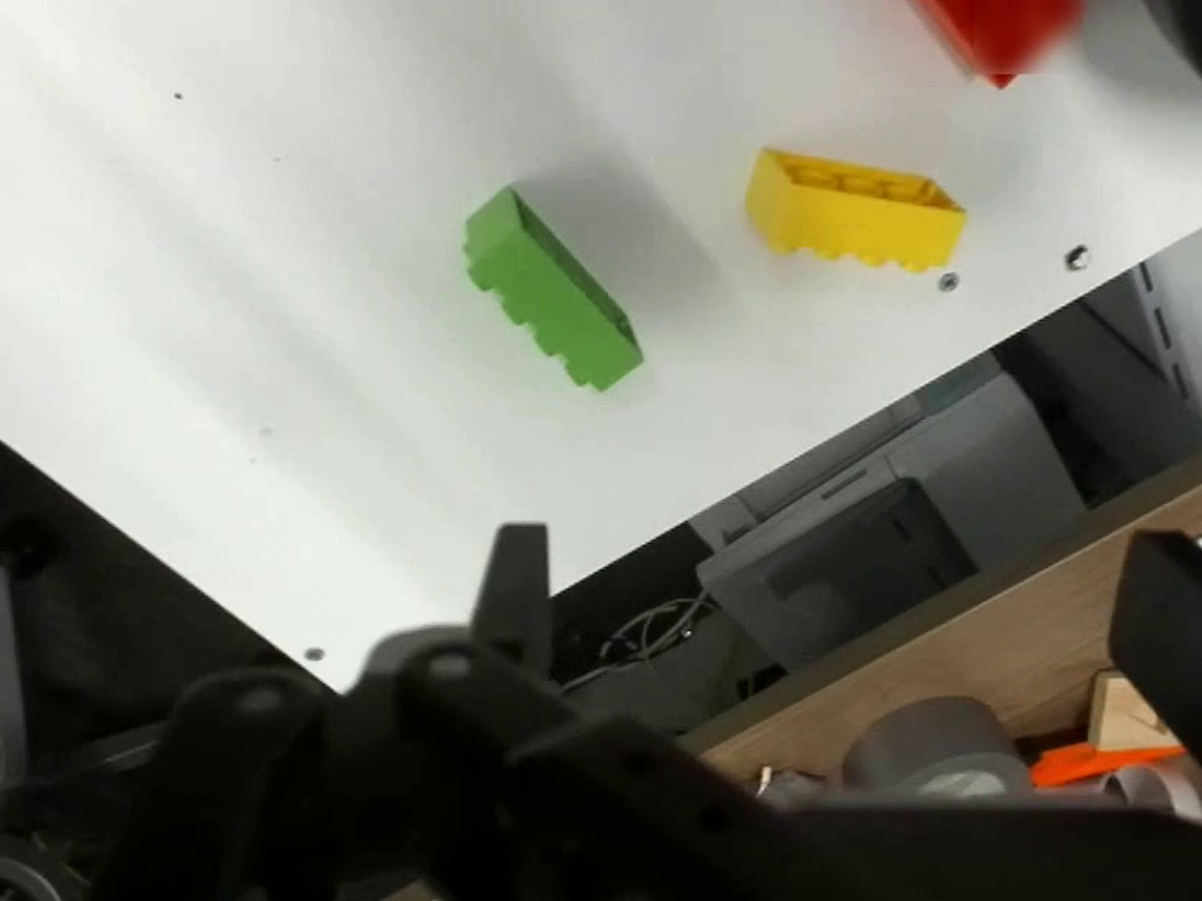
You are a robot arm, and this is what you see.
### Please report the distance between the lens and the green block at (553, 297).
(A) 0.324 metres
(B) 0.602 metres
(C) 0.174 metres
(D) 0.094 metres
(A)

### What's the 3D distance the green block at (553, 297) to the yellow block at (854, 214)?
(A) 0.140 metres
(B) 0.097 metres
(B)

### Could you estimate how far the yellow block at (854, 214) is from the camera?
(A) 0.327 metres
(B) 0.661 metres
(A)

